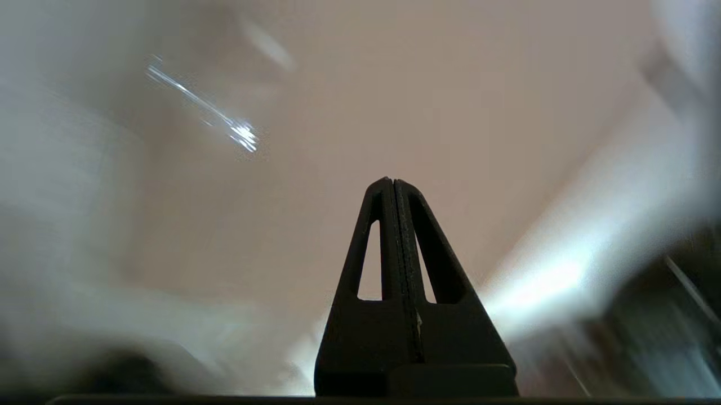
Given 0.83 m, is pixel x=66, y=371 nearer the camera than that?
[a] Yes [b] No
a

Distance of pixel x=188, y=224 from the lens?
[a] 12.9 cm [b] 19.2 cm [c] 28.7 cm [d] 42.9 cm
c

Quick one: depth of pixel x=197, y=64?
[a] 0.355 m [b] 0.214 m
b

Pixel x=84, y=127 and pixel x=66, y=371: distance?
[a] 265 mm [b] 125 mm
a

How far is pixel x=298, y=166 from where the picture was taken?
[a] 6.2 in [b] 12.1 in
b

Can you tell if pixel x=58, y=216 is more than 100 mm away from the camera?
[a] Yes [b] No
a

